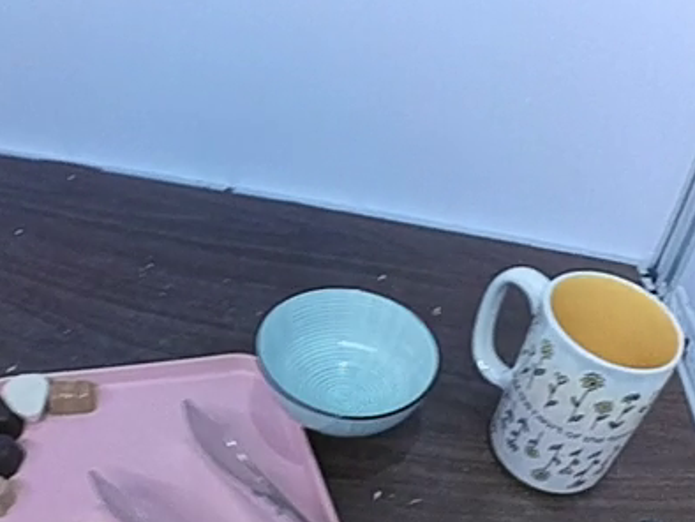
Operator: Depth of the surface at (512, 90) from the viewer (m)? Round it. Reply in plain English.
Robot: In camera coordinates, the surface at (512, 90) has a depth of 0.55 m.
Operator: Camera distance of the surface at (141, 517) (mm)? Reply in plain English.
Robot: The surface at (141, 517) has a depth from the camera of 304 mm.
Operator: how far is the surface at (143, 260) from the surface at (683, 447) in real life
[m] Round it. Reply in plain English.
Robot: The distance separating the surface at (683, 447) and the surface at (143, 260) is roughly 0.47 m.
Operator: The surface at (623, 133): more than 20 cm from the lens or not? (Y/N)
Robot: Y.
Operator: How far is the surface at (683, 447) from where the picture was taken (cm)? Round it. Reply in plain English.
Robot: Along the camera's viewing axis, the surface at (683, 447) is 39 cm out.
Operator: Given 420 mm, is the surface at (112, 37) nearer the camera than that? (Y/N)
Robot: N.
